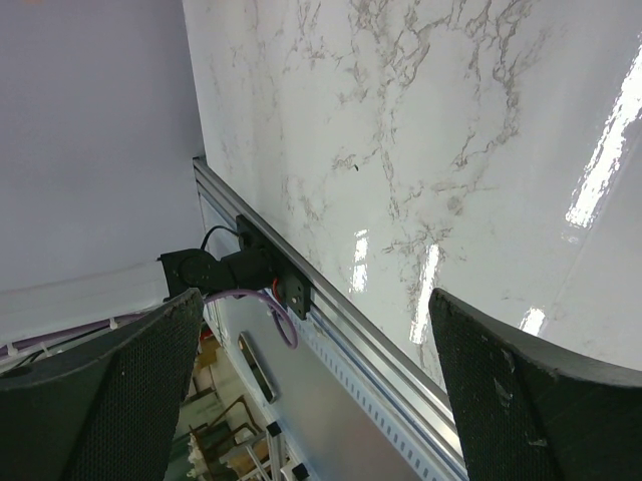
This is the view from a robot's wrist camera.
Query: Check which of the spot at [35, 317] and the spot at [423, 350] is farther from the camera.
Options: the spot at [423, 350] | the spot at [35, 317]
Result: the spot at [35, 317]
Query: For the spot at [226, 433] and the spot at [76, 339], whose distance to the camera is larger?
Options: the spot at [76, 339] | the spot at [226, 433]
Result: the spot at [226, 433]
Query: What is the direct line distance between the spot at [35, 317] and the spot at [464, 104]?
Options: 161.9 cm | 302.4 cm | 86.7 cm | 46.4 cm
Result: 46.4 cm
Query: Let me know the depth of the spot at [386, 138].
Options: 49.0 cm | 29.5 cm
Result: 29.5 cm
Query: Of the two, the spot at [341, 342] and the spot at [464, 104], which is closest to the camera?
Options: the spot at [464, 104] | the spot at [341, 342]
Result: the spot at [464, 104]
